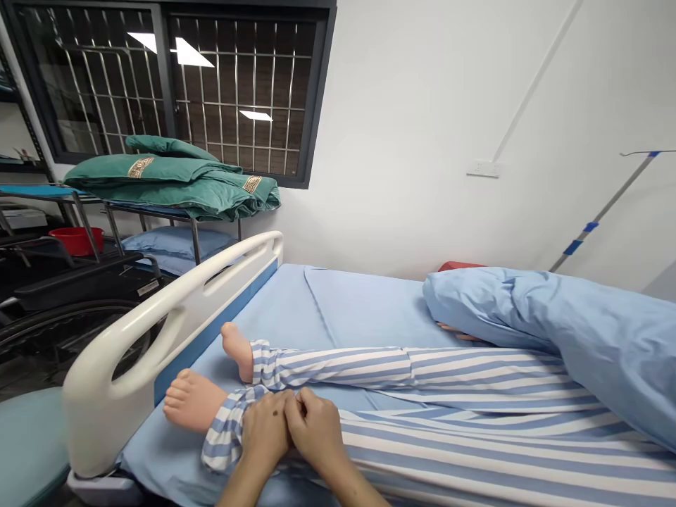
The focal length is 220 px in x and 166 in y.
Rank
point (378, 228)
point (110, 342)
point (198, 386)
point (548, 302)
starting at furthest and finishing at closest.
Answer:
point (378, 228) → point (548, 302) → point (198, 386) → point (110, 342)

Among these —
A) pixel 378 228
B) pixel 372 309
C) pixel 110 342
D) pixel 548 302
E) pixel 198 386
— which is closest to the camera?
pixel 110 342

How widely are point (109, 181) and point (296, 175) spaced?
0.952 metres

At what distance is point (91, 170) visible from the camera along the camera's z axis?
0.893 m

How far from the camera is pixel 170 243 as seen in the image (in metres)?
1.222

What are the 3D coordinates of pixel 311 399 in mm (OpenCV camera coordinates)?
(-41, 289, 326)

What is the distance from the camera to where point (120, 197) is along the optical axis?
102.1cm

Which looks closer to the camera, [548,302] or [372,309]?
[548,302]

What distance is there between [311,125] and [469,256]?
137.3cm

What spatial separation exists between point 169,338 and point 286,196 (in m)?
1.219

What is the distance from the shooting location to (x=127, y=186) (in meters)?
0.964

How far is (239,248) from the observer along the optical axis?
0.587 m

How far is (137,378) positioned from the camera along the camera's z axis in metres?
0.322

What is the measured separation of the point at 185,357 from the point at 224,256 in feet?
0.965

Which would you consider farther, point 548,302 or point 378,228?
point 378,228

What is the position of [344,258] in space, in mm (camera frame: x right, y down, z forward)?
(35, 46, 1398)

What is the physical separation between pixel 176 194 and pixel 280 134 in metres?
1.497

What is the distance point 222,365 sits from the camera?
0.489 m

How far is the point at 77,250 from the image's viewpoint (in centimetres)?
131.6

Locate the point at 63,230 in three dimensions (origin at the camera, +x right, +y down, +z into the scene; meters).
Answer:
(-2.100, -0.232, 1.451)

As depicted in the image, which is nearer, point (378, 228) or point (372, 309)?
point (372, 309)

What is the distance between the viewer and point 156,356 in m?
0.360

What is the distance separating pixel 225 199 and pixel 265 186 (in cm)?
26.8
